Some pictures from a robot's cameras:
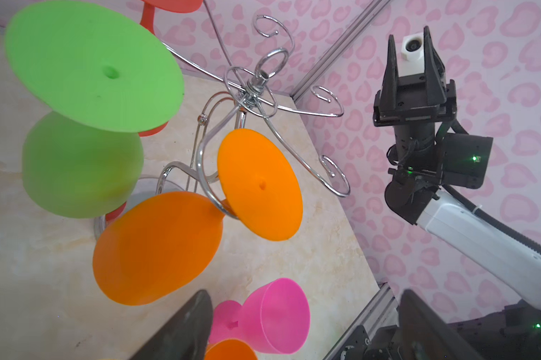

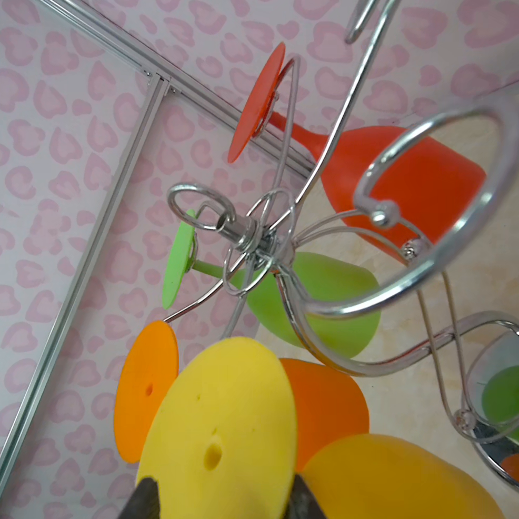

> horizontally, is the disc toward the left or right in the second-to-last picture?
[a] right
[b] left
b
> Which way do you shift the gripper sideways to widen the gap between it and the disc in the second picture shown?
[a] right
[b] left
a
